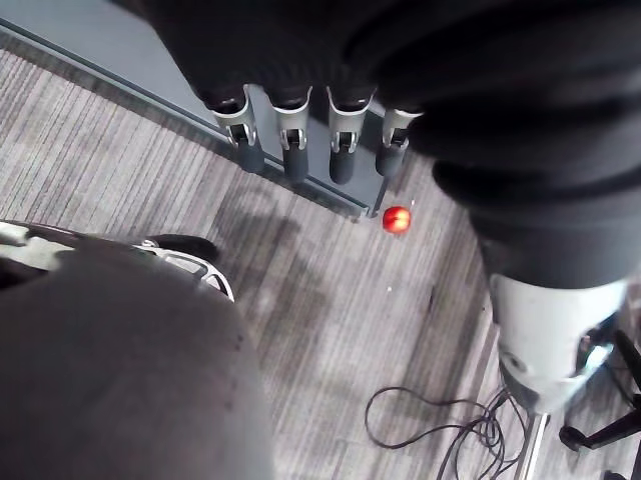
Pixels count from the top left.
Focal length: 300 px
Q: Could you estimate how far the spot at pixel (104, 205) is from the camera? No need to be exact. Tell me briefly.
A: The camera sees the spot at pixel (104, 205) at a depth of 0.51 m.
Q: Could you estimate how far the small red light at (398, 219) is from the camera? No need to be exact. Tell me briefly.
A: The camera sees the small red light at (398, 219) at a depth of 0.66 m.
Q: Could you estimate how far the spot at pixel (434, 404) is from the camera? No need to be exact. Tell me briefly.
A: The camera sees the spot at pixel (434, 404) at a depth of 0.74 m.
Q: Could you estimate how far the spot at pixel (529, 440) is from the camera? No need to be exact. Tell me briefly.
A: The camera sees the spot at pixel (529, 440) at a depth of 0.76 m.
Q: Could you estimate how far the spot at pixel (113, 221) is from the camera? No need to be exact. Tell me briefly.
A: The camera sees the spot at pixel (113, 221) at a depth of 0.52 m.
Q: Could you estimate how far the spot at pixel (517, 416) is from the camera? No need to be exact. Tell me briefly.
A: The camera sees the spot at pixel (517, 416) at a depth of 0.84 m.
